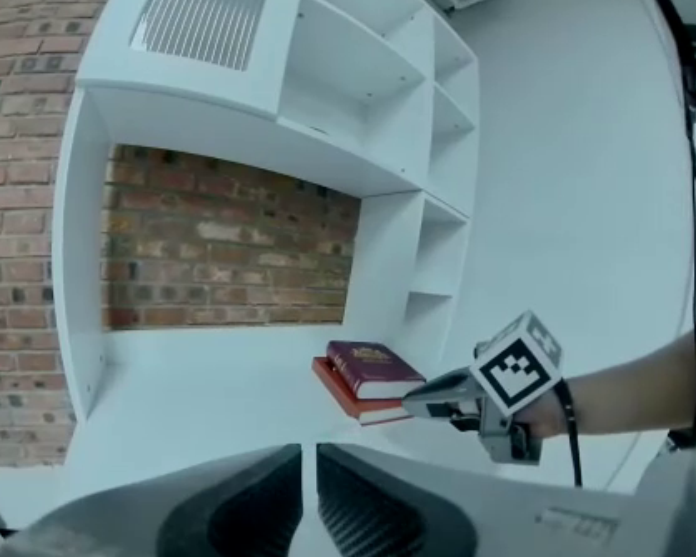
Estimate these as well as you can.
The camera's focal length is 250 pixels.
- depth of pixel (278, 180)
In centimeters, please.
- Roughly 69.9 centimeters.
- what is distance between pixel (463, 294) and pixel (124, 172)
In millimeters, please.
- They're about 1034 millimeters apart.
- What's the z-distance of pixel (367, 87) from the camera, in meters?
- 0.676 meters from the camera.
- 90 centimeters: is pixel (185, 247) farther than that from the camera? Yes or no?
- No.
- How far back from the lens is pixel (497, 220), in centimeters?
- Roughly 78.9 centimeters from the viewpoint.
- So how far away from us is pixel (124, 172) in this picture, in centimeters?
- Looks like 43.5 centimeters.
